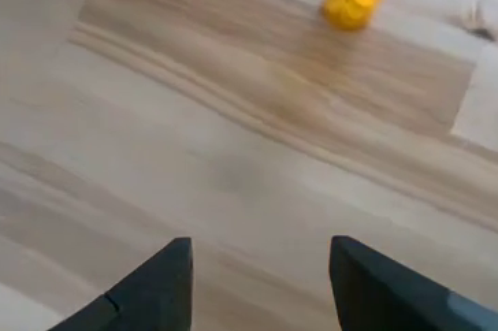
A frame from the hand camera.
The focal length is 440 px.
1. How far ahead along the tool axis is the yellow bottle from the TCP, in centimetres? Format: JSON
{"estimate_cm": 9.7}
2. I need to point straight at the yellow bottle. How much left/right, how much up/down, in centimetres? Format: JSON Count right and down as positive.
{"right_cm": 4.2, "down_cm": -5.8}
